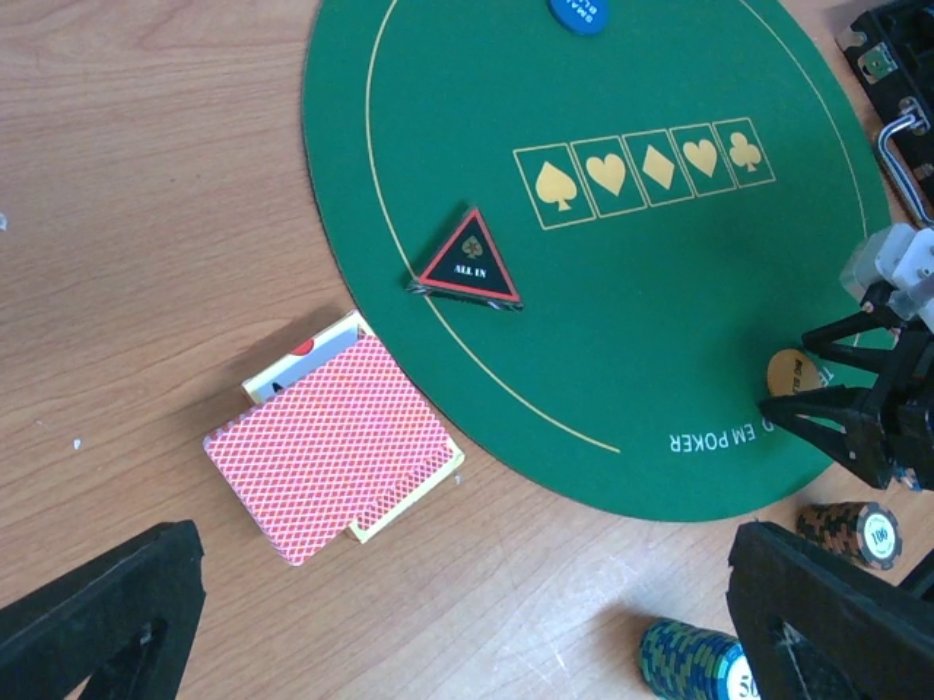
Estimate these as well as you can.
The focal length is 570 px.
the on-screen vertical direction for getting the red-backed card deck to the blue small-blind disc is up
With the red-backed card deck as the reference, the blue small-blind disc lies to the right in the picture.
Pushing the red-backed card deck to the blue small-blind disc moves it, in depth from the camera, farther
